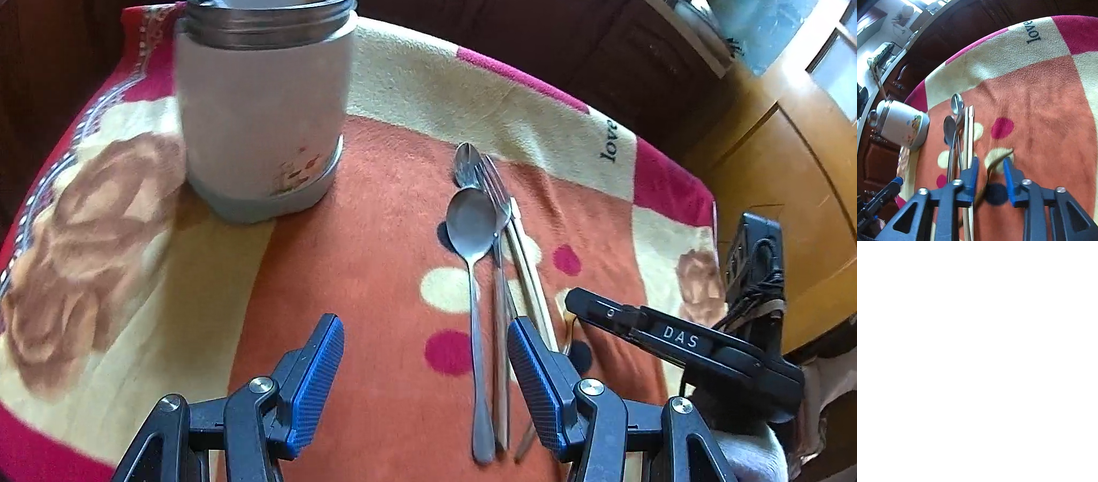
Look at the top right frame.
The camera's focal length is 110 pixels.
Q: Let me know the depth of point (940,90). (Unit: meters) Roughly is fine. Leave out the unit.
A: 0.26
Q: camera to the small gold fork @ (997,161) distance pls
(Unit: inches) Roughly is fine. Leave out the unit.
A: 5
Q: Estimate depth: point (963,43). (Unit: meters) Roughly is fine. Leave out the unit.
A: 0.78
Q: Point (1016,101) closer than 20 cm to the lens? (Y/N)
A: Y.
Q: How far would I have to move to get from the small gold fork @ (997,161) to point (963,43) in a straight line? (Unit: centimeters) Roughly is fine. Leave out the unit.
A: 95
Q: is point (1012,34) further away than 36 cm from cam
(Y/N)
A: N.
